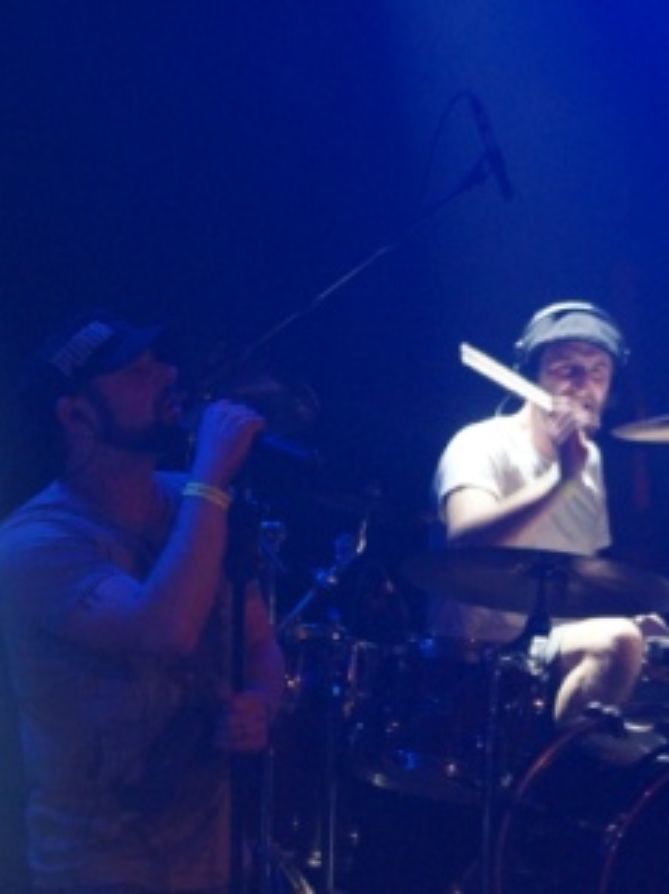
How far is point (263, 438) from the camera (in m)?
5.875
